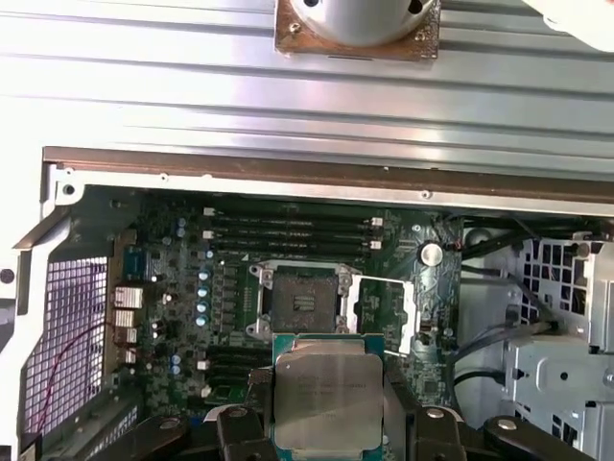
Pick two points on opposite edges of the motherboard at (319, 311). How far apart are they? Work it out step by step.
Real size ≈ 30.0 cm
Endpoints: (115, 301), (457, 318)
Size in the image = √((457 − 115)² + (318 − 301)²) = 342 px
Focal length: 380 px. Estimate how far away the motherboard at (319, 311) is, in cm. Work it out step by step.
Distance = focal length × real size ÷ size in the image = 380 × 30.0 ÷ 342 = 33.3 cm
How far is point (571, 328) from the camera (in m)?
0.29
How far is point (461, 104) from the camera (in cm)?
37.5
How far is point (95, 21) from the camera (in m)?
0.37
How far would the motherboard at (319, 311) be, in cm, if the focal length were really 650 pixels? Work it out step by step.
Distance = focal length × real size ÷ size in the image = 650 × 30.0 ÷ 342 = 57.0 cm
